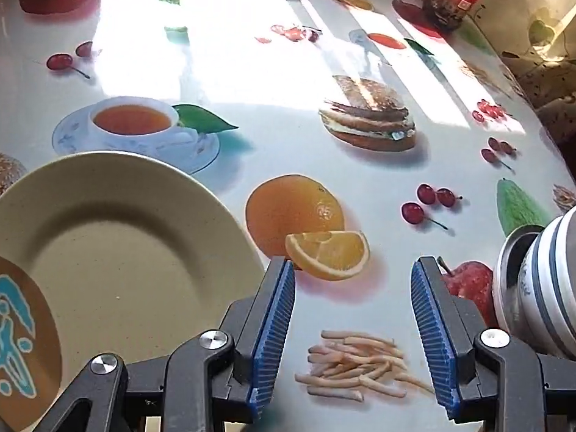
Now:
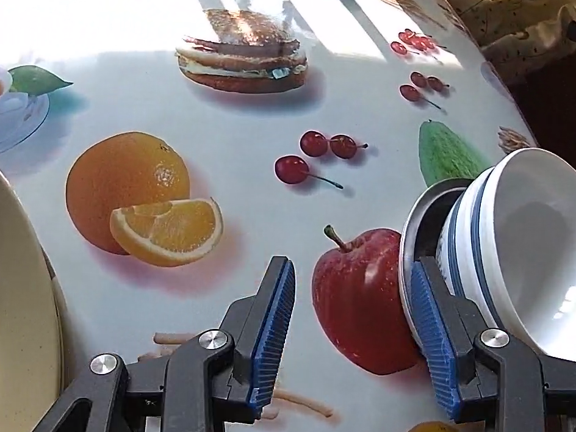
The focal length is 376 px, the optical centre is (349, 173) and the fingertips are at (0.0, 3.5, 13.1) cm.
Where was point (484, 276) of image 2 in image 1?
[563, 305]
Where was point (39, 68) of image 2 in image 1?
[203, 109]
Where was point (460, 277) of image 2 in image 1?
[545, 305]
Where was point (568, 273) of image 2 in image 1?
out of view
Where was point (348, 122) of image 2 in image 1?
[448, 178]
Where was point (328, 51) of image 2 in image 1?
[429, 118]
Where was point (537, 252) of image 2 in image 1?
out of view
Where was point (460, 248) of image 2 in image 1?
[543, 280]
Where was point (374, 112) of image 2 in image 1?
[465, 171]
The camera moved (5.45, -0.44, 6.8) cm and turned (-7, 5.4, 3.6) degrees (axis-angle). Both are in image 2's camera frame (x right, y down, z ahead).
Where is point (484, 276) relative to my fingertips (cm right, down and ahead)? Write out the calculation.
In image 1: (563, 305)
Lens distortion: too large to triangulate
Estimated depth ≈ 13.9 cm
Right of the camera ≈ 5.4 cm
Down from the camera ≈ 4.1 cm
From the fingertips = (right, down, depth) - fingertips = (5.4, 4.1, 13.9) - (0.0, 3.5, 13.1) = (5.4, 0.6, 0.8) cm
Is that point where the fingertips would close? no
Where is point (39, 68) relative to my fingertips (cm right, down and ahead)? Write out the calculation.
In image 1: (203, 109)
Lens distortion: too large to triangulate
Estimated depth ≈ 15.6 cm
Right of the camera ≈ -17.9 cm
Down from the camera ≈ -6.1 cm
From the fingertips = (right, down, depth) - fingertips = (-17.9, -6.1, 15.6) - (0.0, 3.5, 13.1) = (-17.9, -9.6, 2.5) cm
Is that point where the fingertips would close? no
